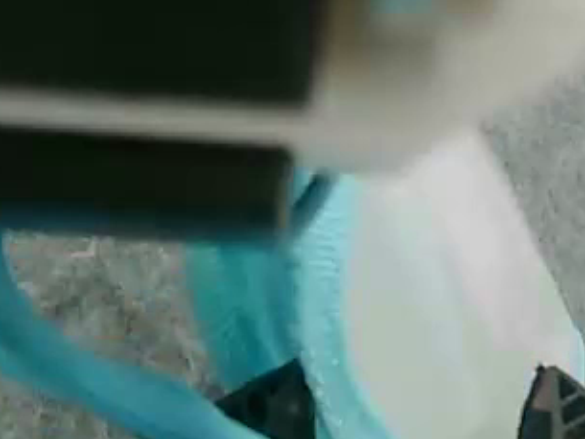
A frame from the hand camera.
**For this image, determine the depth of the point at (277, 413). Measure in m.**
0.116 metres

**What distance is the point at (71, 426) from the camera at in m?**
0.235 metres

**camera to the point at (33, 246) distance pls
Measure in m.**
0.242 metres

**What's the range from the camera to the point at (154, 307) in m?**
0.257 metres

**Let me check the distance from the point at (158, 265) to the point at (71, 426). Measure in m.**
0.052 metres

